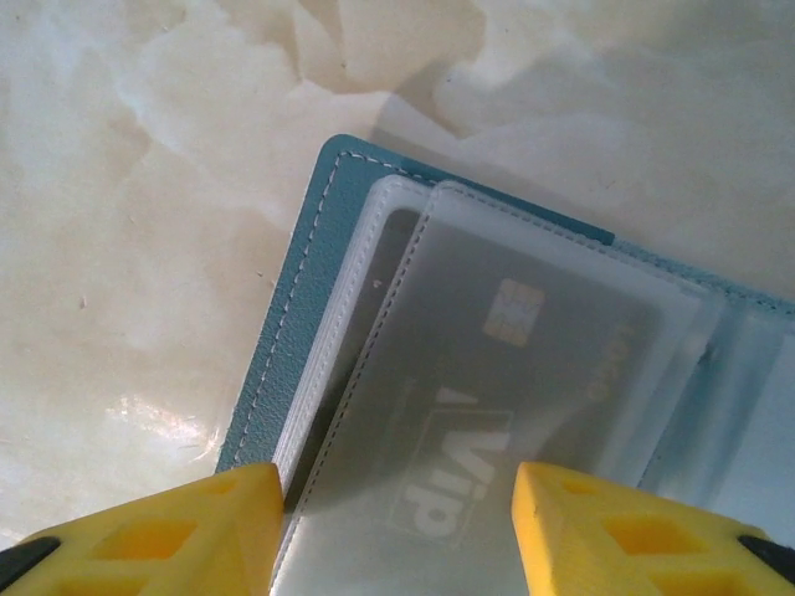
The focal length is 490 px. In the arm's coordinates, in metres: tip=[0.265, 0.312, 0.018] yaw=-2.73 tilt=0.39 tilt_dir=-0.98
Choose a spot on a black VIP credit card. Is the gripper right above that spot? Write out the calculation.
Black VIP credit card: pixel (495, 400)
Where the gripper would land: (401, 487)
Offset right in the picture ≈ 0.017 m
Offset up in the picture ≈ 0.017 m
Picture right, in the arm's axes = (cos(yaw), sin(yaw)) = (cos(-2.73), sin(-2.73)) = (-0.916, -0.400)
Picture up, in the arm's axes = (-sin(yaw), cos(yaw)) = (0.400, -0.916)
Move = offset right · picture right + offset up · picture up = 0.017 · (-0.916, -0.400) + 0.017 · (0.400, -0.916) = (-0.009, -0.022) m
Target = tip + move = (0.265, 0.312) + (-0.009, -0.022) = (0.256, 0.290) m
Length of the move = √((-0.009)² + (-0.022)²) = 0.024 m
Lined up (within 0.02 m)? 0.024 ≥ 0.02, so no
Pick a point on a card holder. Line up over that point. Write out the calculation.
Card holder: pixel (288, 333)
Where the gripper would land: (401, 487)
Offset right in the picture ≈ -0.022 m
Offset up in the picture ≈ 0.029 m
Picture right, in the arm's axes = (cos(yaw), sin(yaw)) = (cos(-2.73), sin(-2.73)) = (-0.916, -0.400)
Picture up, in the arm's axes = (-sin(yaw), cos(yaw)) = (0.400, -0.916)
Move = offset right · picture right + offset up · picture up = -0.022 · (-0.916, -0.400) + 0.029 · (0.400, -0.916) = (0.032, -0.018) m
Target = tip + move = (0.265, 0.312) + (0.032, -0.018) = (0.297, 0.294) m
Length of the move = √(0.032² + (-0.018)²) = 0.037 m
Already lined up (within 0.02 m)? 0.037 ≥ 0.02, so no
